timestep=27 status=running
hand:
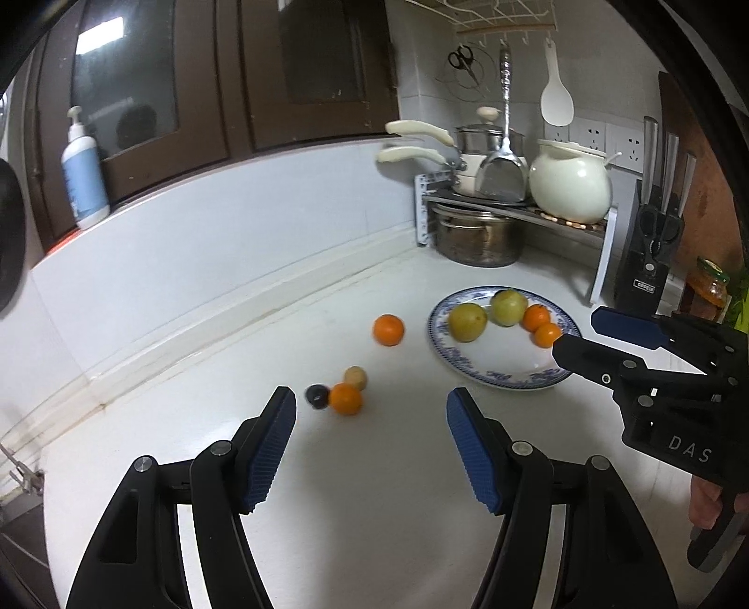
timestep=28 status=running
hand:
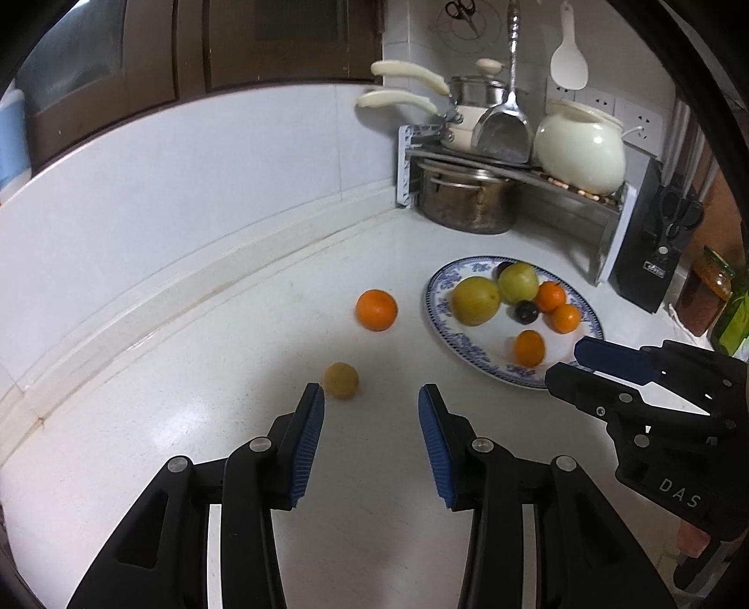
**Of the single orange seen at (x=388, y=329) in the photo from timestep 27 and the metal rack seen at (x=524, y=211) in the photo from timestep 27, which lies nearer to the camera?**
The single orange.

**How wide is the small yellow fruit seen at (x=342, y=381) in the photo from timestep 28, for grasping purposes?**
I'd put it at 3.0 centimetres.

